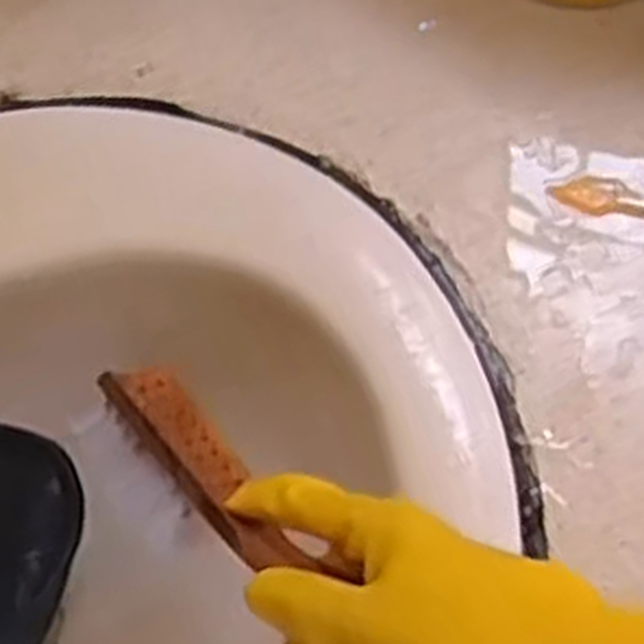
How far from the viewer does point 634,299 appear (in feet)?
1.808

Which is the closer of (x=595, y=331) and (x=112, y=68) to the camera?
(x=595, y=331)

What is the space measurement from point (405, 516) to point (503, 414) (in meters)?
0.118

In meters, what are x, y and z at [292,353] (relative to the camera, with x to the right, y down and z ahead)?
(-0.013, 0.013, 0.557)

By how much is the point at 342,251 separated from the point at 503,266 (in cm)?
7.5

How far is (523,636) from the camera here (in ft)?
1.267

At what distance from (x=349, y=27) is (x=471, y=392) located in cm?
20.5

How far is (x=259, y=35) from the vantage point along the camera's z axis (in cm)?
62.3

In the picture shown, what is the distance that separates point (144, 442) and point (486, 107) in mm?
233

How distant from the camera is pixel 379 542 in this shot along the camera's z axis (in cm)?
43.0

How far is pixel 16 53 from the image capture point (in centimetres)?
63.1

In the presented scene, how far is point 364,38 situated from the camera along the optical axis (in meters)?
0.612

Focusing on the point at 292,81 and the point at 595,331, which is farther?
the point at 292,81

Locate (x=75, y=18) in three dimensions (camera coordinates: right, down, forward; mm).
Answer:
(-129, -158, 632)

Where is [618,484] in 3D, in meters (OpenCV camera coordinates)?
(0.127, 0.069, 0.525)

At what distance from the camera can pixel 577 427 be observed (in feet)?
1.752

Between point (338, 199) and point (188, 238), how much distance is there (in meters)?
0.072

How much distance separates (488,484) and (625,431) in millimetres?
65

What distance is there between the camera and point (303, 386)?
21.88 inches

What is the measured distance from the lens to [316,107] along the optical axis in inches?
23.83
